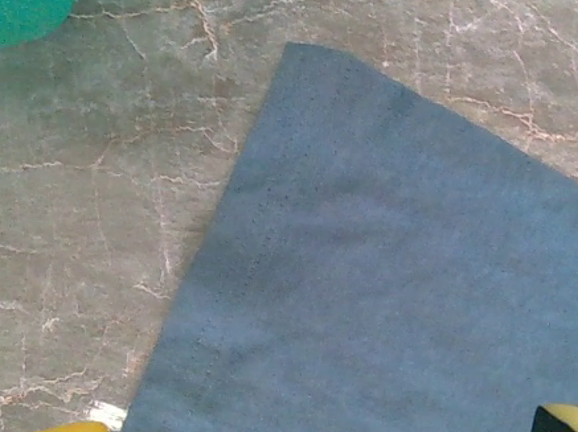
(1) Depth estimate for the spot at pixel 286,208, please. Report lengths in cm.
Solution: Maybe 15.8 cm.
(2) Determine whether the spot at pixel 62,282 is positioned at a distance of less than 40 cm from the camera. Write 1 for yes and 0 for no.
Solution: 1
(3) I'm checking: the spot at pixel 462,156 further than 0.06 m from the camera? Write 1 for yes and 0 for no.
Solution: 1
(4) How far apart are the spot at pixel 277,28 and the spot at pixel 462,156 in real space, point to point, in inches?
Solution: I get 2.6 in.
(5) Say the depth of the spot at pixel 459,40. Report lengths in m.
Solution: It's roughly 0.150 m from the lens.
